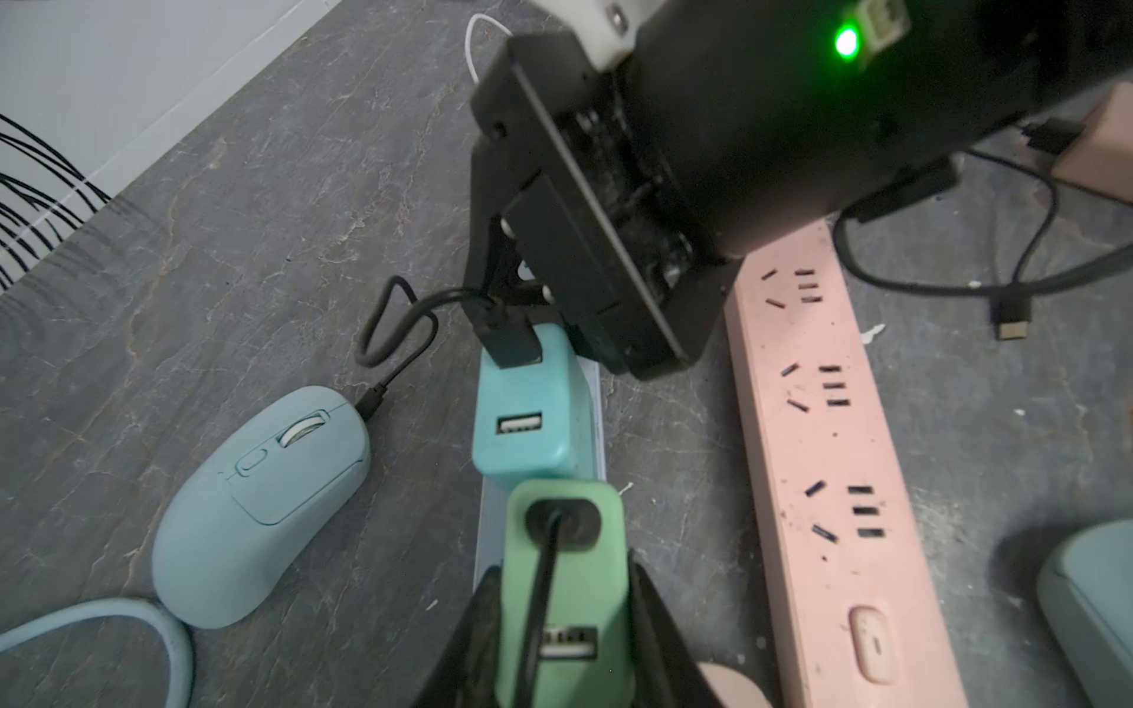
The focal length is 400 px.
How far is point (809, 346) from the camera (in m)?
0.159
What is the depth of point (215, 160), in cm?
32.3
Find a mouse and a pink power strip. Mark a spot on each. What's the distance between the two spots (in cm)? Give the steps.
Mouse: pixel (269, 488), depth ≈ 16.8 cm
Pink power strip: pixel (863, 647), depth ≈ 12.0 cm
Gap in the image plane ≈ 21.7 cm
Depth gap = 16.8 - 12.0 = 4.8 cm
Total distance = sqrt(gap in the image plane^2 + depth gap^2) = sqrt(21.7^2 + 4.8^2) = 22.2 cm
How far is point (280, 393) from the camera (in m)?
0.225
